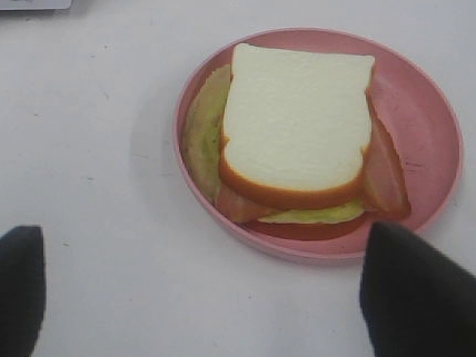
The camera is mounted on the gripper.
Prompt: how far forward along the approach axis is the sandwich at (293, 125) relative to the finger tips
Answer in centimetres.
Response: ~25.0 centimetres

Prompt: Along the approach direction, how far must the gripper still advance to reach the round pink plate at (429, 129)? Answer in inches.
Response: ~11.4 inches

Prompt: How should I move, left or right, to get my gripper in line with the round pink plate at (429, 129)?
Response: right

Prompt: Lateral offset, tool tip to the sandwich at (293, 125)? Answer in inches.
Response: right: 2.6 inches

